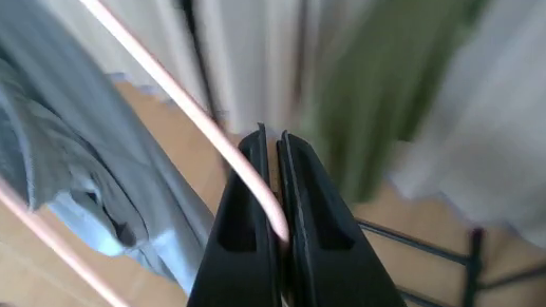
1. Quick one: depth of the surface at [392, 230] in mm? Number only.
1073
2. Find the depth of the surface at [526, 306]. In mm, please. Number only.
991
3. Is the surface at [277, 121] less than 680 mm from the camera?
no
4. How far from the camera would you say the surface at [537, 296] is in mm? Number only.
995
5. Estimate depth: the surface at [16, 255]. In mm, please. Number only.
1110
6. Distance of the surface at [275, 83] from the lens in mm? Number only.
972
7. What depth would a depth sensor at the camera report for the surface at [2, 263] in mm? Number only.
1102
